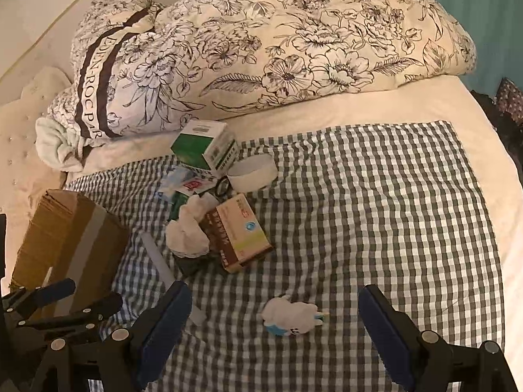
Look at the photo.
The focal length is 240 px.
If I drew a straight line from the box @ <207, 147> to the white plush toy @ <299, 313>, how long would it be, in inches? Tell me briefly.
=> 12 in
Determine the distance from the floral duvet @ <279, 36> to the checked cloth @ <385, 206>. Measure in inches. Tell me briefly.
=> Straight line: 15 in.
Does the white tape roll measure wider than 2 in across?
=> yes
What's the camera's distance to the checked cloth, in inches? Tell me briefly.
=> Approximately 14 in.
